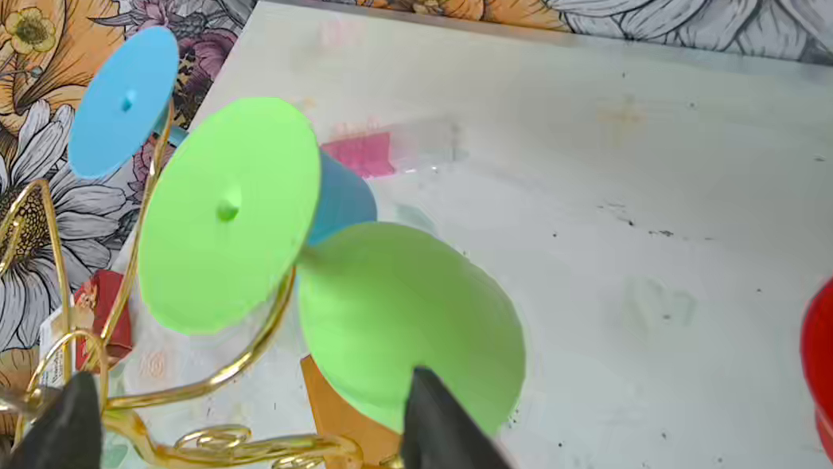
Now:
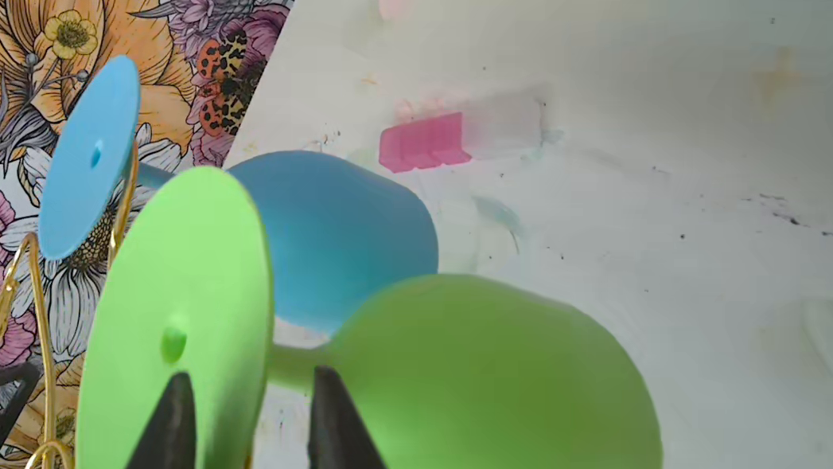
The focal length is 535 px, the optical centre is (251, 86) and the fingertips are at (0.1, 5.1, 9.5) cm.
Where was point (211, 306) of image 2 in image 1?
[264, 186]
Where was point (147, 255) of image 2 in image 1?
[204, 154]
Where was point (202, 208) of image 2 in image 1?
[259, 120]
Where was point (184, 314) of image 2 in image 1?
[236, 192]
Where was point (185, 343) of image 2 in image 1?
[237, 212]
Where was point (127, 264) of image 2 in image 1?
[187, 156]
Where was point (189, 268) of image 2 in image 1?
[244, 161]
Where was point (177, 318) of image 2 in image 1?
[230, 195]
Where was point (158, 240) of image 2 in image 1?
[215, 144]
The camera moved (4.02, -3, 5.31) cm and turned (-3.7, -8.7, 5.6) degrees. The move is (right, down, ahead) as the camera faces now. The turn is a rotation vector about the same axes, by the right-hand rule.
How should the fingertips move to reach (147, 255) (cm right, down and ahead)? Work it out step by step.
In image 1: (204, 154)
Lens distortion: small
Without the rotation = (204, 154) rotated by (3.7, 8.7, -5.6) degrees = (290, 119)
Parallax in x = 290 - 147 = 143 px
Pixels from centre = 290 - 251 = 39 px
Depth = (focal length * move right - pixels from centre * move ahead) / parallax = (535 * 4.02 - 39 * 5.31) / 143 = (2150.7 - 207.09) / 143 = 1943.61 / 143 = 13.6 cm
Right of the camera ≈ -2.6 cm
Down from the camera ≈ 4.0 cm
Offset = (right, down, depth) - fingertips = (-2.6, 4.0, 13.6) - (0.1, 5.1, 9.5) = (-2.7, -1.1, 4.1) cm
Between the fingers? no
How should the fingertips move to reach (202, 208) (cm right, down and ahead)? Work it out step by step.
In image 1: (259, 120)
Lens distortion: small
Without the rotation = (259, 120) rotated by (3.7, 8.7, -5.6) degrees = (343, 81)
Parallax in x = 343 - 202 = 141 px
Pixels from centre = 343 - 251 = 92 px
Depth = (focal length * move right - pixels from centre * move ahead) / parallax = (535 * 4.02 - 92 * 5.31) / 141 = (2150.7 - 488.52) / 141 = 1662.18 / 141 = 11.8 cm
Right of the camera ≈ -1.1 cm
Down from the camera ≈ 2.5 cm
Offset = (right, down, depth) - fingertips = (-1.1, 2.5, 11.8) - (0.1, 5.1, 9.5) = (-1.2, -2.6, 2.3) cm
Between the fingers? no
